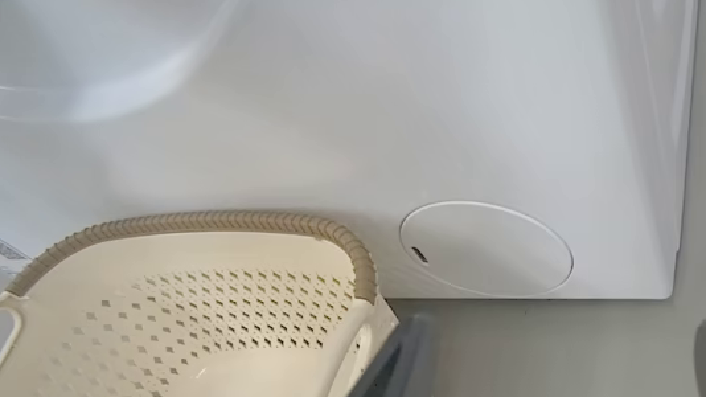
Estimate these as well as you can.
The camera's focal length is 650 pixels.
Which sits further from the lens, the spot at (193,94) or the white washing machine seen at (361,19)?
A: the white washing machine seen at (361,19)
B: the spot at (193,94)
B

Does the spot at (126,266) fall at a range of less than 980 millimetres from the camera?
A: No
B: Yes
B

What's the depth to the spot at (697,290)?
A: 239 millimetres
B: 380 millimetres
B

How far away from the viewer does the spot at (177,369) sit?
A: 1016 millimetres
B: 174 millimetres
C: 564 millimetres
D: 313 millimetres
C

Can you measure the spot at (177,369) to the white washing machine seen at (361,19)?
A: 1346 millimetres
B: 207 millimetres
C: 386 millimetres
D: 721 millimetres
C

Depth estimate for the spot at (187,233), please.
A: 460 millimetres
B: 731 millimetres
C: 289 millimetres
D: 182 millimetres
A

